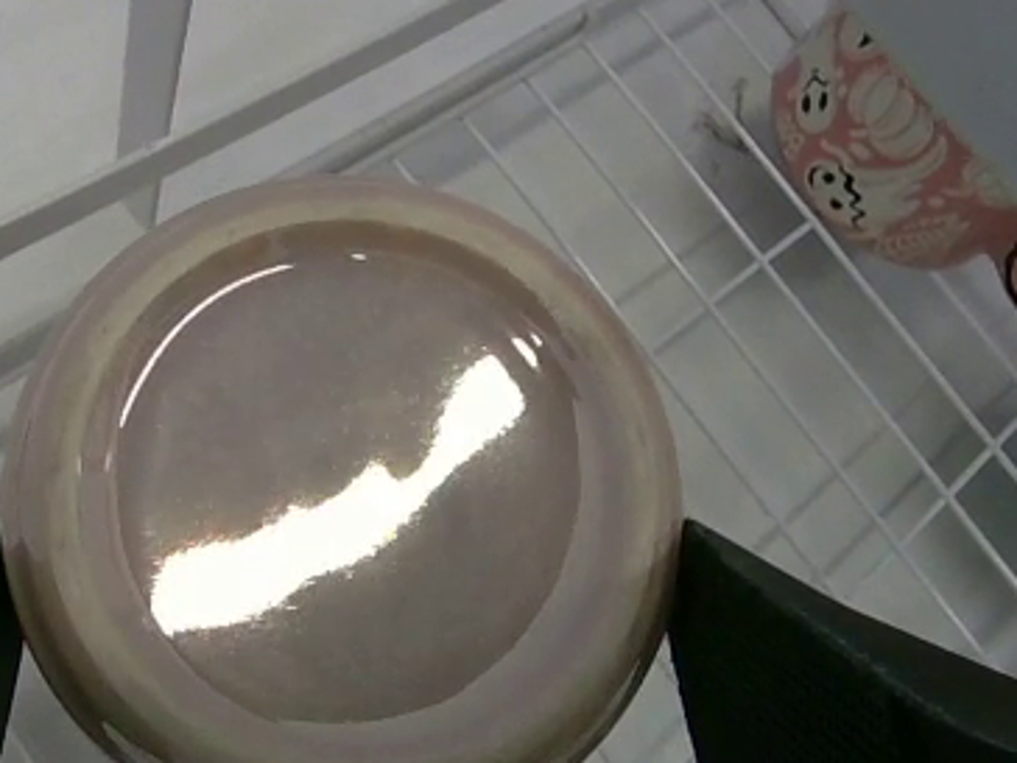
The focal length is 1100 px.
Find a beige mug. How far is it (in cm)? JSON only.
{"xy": [345, 510], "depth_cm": 12.7}
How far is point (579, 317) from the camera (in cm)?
13.7
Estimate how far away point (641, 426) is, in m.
0.134
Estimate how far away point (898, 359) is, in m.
0.375
